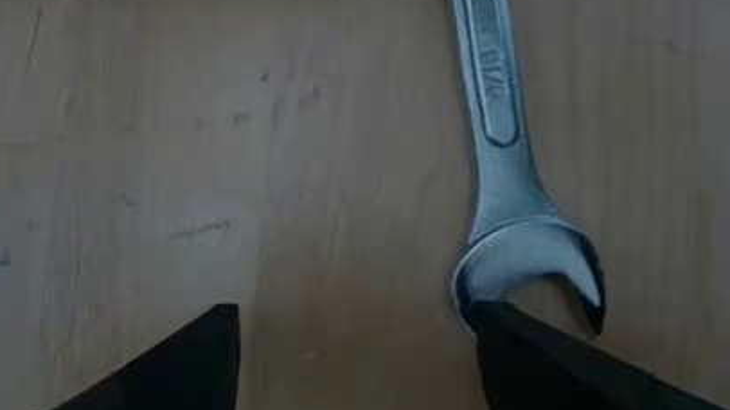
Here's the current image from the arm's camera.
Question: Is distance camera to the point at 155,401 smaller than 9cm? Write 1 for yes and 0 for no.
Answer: 1

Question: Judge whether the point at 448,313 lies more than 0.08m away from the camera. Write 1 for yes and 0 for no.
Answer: 1

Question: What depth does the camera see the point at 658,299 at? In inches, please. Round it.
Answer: 5in

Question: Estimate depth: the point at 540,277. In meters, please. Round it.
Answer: 0.11m

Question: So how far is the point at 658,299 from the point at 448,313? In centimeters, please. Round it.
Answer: 4cm

